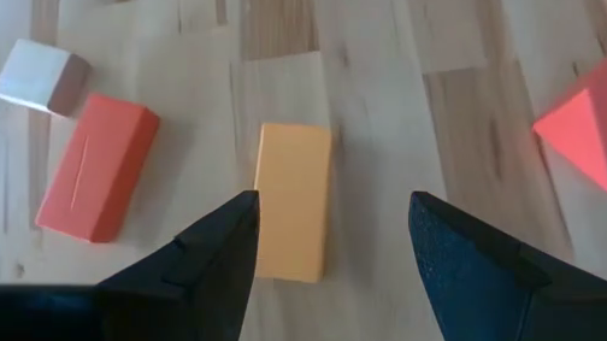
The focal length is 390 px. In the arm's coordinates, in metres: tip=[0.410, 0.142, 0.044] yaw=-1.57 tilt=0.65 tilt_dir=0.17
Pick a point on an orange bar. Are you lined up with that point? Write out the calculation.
Orange bar: at (293, 200)
Spot straight below the gripper: (347, 227)
Error right in the picture ~ -0.020 m
Error up in the picture ~ 0.010 m
Picture right, in the arm's axes = (cos(yaw), sin(yaw)) = (cos(-1.57), sin(-1.57)) = (0.001, -1.000)
Picture up, in the arm's axes = (-sin(yaw), cos(yaw)) = (1.000, 0.001)
Move = error right * picture right + error up * picture up = -0.020 * (0.001, -1.000) + 0.010 * (1.000, 0.001) = (0.010, 0.020) m
Target = tip + move = (0.410, 0.142) + (0.010, 0.020) = (0.420, 0.162) m
Distance to move = sqrt(0.010**2 + 0.020**2) = 0.022 m
Lined up (within 0.02 m)? 0.022 >= 0.02, so no
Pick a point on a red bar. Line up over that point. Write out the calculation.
Red bar: at (98, 166)
Spot straight below the gripper: (347, 227)
Error right in the picture ~ -0.104 m
Error up in the picture ~ 0.025 m
Picture right, in the arm's axes = (cos(yaw), sin(yaw)) = (cos(-1.57), sin(-1.57)) = (0.001, -1.000)
Picture up, in the arm's axes = (-sin(yaw), cos(yaw)) = (1.000, 0.001)
Move = error right * picture right + error up * picture up = -0.104 * (0.001, -1.000) + 0.025 * (1.000, 0.001) = (0.025, 0.104) m
Target = tip + move = (0.410, 0.142) + (0.025, 0.104) = (0.435, 0.246) m
Distance to move = sqrt(0.025**2 + 0.104**2) = 0.107 m
Already lined up (within 0.02 m)? 0.107 >= 0.02, so no
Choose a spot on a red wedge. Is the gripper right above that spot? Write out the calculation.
Red wedge: at (599, 128)
Spot straight below the gripper: (347, 227)
Error right in the picture ~ 0.091 m
Error up in the picture ~ 0.032 m
Picture right, in the arm's axes = (cos(yaw), sin(yaw)) = (cos(-1.57), sin(-1.57)) = (0.001, -1.000)
Picture up, in the arm's axes = (-sin(yaw), cos(yaw)) = (1.000, 0.001)
Move = error right * picture right + error up * picture up = 0.091 * (0.001, -1.000) + 0.032 * (1.000, 0.001) = (0.032, -0.091) m
Target = tip + move = (0.410, 0.142) + (0.032, -0.091) = (0.442, 0.051) m
Distance to move = sqrt(0.032**2 + (-0.091)**2) = 0.096 m
Lined up (within 0.02 m)? 0.096 >= 0.02, so no
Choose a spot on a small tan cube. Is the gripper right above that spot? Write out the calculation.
Small tan cube: at (41, 77)
Spot straight below the gripper: (347, 227)
Error right in the picture ~ -0.139 m
Error up in the picture ~ 0.068 m
Picture right, in the arm's axes = (cos(yaw), sin(yaw)) = (cos(-1.57), sin(-1.57)) = (0.001, -1.000)
Picture up, in the arm's axes = (-sin(yaw), cos(yaw)) = (1.000, 0.001)
Move = error right * picture right + error up * picture up = -0.139 * (0.001, -1.000) + 0.068 * (1.000, 0.001) = (0.068, 0.139) m
Target = tip + move = (0.410, 0.142) + (0.068, 0.139) = (0.478, 0.281) m
Distance to move = sqrt(0.068**2 + 0.139**2) = 0.155 m
Lined up (within 0.02 m)? 0.155 >= 0.02, so no
